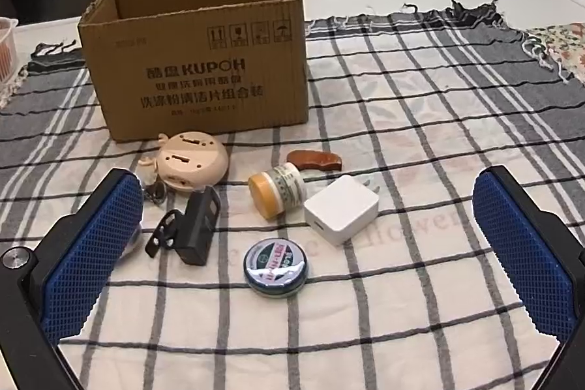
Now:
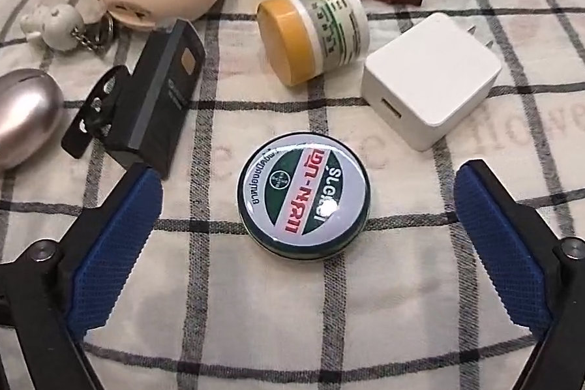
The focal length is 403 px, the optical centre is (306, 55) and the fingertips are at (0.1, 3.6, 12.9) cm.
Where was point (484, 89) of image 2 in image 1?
[368, 212]
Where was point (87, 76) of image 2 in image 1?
[151, 215]
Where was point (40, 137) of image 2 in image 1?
[129, 248]
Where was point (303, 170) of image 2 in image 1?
[273, 254]
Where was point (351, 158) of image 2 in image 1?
[297, 248]
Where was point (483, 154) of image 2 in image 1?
[372, 246]
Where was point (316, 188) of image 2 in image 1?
[280, 261]
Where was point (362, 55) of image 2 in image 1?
[302, 201]
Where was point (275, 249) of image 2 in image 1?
[262, 293]
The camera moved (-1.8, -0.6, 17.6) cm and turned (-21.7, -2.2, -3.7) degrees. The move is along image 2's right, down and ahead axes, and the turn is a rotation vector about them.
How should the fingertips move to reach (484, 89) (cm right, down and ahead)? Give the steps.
Match in image 1: (368, 212)
Lens distortion: large, but it mostly cancels out here
With the camera's turn undone = (368, 212) rotated by (21.7, 2.2, 3.7) degrees = (374, 56)
Parallax in x = 374 − 484 = -110 px
Pixels from centre = 374 − 306 = 68 px
Depth = (focal length × move right − pixels from centre × move ahead) ÷ parallax = (403 × (-1.8) − 68 × 17.6) ÷ (-110) = (-725.4 − 1196.8) ÷ (-110) = -1922.2 ÷ (-110) = 17.5 cm
Right of the camera ≈ 8.3 cm
Down from the camera ≈ 1.6 cm
From the fingertips = (right, down, depth) − fingertips = (8.3, 1.6, 17.5) − (0.1, 3.6, 12.9) = (8.2, -2.0, 4.6) cm
Between the fingers? no
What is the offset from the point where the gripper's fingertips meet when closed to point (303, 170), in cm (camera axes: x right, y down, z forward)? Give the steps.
Match in image 1: (273, 254)
Lens distortion: too large to triangulate
Estimated depth ≈ 14.3 cm
Right of the camera = (x − centre x) × depth ÷ focal length = (303 − 306) × 14.3 ÷ 403 = -0.1 cm
Down from the camera = (y − centre y) × depth ÷ focal length = (170 − 55) × 14.3 ÷ 403 = 4.1 cm
From the fingertips = (right, down, depth) − fingertips = (-0.1, 4.1, 14.3) − (0.1, 3.6, 12.9) = (-0.2, 0.5, 1.4) cm
Between the fingers? maybe
